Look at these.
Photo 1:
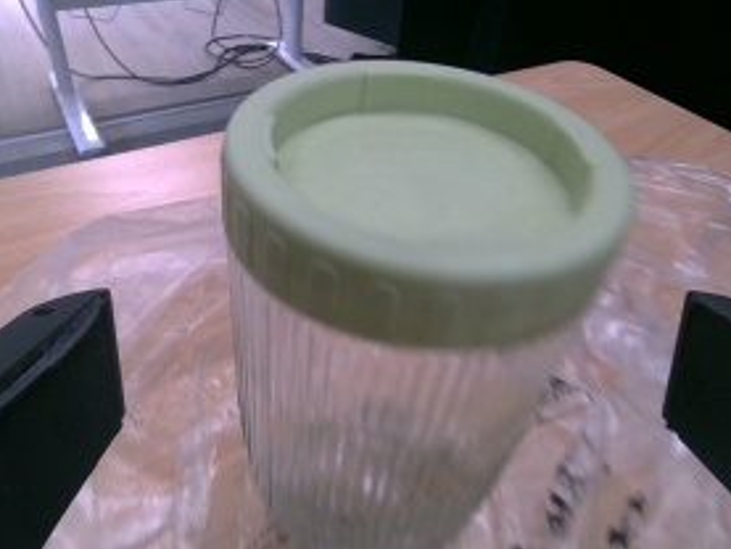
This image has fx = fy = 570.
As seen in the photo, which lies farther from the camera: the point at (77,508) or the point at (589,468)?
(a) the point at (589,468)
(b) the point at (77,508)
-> a
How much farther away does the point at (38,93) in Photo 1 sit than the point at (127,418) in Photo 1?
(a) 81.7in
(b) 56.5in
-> b
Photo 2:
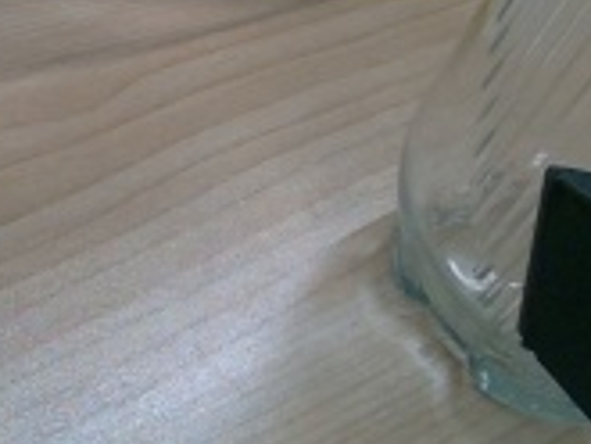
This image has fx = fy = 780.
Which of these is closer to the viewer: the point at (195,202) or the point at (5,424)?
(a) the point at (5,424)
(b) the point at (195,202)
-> a
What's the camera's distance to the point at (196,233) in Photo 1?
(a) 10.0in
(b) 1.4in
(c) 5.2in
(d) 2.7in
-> a
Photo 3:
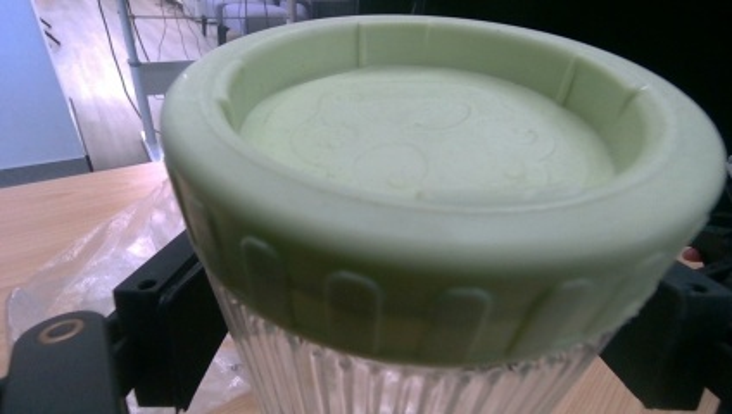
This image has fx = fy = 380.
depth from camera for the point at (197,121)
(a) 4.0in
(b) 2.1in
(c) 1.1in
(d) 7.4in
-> b
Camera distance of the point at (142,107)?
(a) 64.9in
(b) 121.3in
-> a
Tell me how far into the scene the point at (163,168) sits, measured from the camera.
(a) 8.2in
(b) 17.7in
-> b
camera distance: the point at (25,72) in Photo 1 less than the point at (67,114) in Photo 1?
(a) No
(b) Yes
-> a
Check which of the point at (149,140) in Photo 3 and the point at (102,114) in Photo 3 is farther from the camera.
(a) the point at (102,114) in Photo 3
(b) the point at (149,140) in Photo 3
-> a
